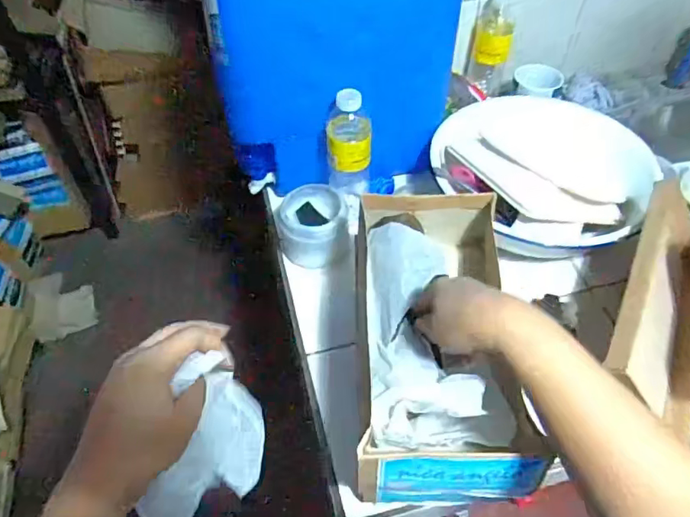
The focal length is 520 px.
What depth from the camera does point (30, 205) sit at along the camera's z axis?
1.63 m

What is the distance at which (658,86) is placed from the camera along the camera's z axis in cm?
103.0

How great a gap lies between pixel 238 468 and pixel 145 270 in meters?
1.77

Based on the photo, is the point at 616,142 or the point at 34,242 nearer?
the point at 616,142

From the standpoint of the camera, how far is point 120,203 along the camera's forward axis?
194.5 centimetres

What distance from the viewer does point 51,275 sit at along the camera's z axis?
1.79 meters

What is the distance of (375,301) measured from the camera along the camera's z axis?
0.51 m

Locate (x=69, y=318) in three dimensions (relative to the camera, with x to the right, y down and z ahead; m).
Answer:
(-0.883, 0.192, 1.672)

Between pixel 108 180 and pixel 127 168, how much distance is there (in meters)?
0.08

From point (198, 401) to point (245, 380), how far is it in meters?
1.87

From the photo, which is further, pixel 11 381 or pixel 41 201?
pixel 41 201

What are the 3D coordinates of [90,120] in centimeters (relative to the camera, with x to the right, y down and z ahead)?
(-85.3, -46.1, 175.2)

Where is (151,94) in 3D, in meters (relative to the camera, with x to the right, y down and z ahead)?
(-0.675, -0.573, 1.823)

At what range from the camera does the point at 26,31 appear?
1.53 meters

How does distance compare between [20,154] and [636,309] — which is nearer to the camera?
[636,309]

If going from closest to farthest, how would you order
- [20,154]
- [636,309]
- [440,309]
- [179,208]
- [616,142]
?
[440,309] → [636,309] → [616,142] → [20,154] → [179,208]

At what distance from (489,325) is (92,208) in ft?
6.03

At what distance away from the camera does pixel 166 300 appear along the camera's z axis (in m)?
2.10

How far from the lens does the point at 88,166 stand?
1815 millimetres

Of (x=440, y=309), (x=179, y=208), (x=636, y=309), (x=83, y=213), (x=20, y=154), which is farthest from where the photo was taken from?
(x=179, y=208)

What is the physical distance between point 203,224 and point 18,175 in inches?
27.74

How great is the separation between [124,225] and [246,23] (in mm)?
1529

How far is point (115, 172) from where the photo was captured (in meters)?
1.89
